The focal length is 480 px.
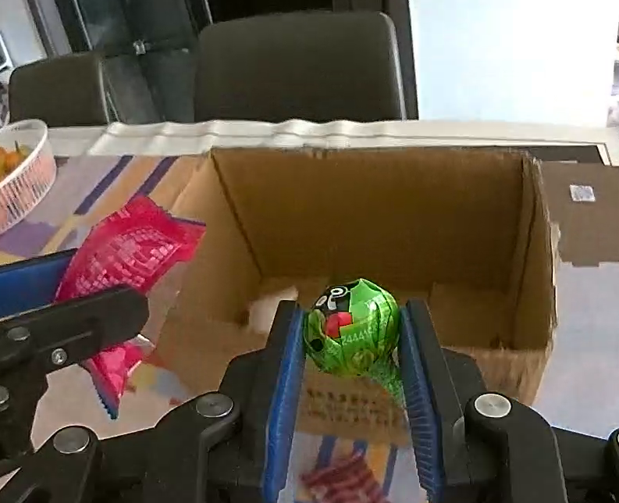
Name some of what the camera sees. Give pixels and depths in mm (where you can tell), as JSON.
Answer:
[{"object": "round green wrapped sweet", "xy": [350, 325], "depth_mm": 113}, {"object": "box", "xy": [536, 265]}, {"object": "pink packet", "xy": [130, 253], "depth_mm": 155}]

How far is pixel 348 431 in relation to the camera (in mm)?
314

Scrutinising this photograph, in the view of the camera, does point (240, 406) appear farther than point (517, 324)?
No

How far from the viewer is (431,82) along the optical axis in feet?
4.376

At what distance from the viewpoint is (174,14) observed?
1590mm

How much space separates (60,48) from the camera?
1.767 metres

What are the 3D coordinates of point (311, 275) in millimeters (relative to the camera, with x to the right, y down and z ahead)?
(1, 21, 427)

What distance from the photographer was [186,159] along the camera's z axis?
2.153 feet

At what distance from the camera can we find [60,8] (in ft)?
5.504

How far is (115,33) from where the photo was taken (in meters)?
1.740

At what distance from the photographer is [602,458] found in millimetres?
66

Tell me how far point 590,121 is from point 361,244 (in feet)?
4.091

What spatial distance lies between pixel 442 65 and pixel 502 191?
1.133m

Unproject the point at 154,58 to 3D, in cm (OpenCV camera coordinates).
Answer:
(-64.6, -76.1, 177.1)

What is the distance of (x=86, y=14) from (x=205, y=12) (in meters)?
0.642

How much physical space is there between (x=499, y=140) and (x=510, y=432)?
0.551 metres

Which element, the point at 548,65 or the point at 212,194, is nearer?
the point at 212,194

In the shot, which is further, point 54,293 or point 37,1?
point 37,1
